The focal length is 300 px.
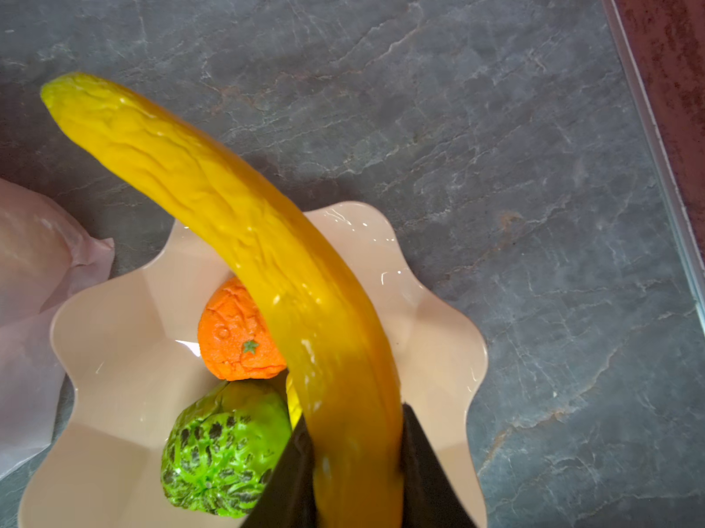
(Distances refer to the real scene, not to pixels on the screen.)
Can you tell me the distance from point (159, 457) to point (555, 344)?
298 mm

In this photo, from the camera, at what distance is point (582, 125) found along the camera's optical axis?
0.259 metres

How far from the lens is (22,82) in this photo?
0.781 feet

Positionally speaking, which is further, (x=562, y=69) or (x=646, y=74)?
(x=646, y=74)

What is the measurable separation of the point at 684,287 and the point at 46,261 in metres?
0.488

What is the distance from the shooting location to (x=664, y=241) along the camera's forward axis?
0.832 feet

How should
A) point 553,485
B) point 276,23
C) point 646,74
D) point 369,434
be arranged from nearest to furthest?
point 369,434 → point 553,485 → point 276,23 → point 646,74

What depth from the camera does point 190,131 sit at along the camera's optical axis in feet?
0.298

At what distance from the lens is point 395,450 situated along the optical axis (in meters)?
0.076

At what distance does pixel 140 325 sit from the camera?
0.610 ft

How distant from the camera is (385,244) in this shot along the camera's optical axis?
18.1 cm

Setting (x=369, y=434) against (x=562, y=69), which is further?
(x=562, y=69)

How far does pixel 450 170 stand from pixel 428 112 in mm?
52

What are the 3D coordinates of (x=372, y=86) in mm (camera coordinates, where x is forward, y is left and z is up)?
(253, -17, 144)

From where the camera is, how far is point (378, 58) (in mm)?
255

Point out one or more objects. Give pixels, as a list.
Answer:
- banana [228, 219]

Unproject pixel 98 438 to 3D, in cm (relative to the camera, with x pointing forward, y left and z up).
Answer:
(17.6, 14.8, -9.5)

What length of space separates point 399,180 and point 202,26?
21.0cm
